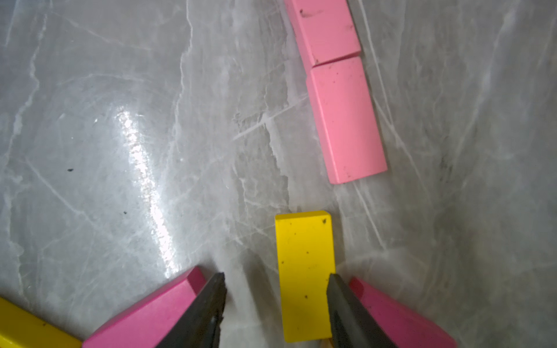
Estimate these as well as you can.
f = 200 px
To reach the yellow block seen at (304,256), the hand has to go right.
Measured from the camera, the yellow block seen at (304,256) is 4 in away.
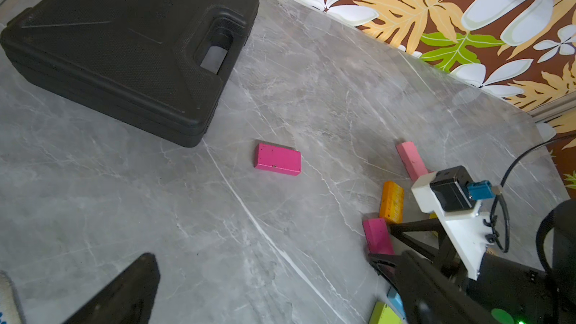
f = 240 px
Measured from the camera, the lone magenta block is 12 in away.
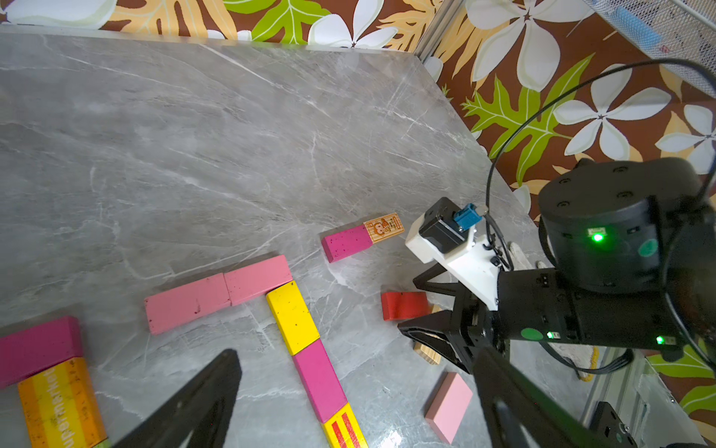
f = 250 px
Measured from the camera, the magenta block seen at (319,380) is 9 in away.
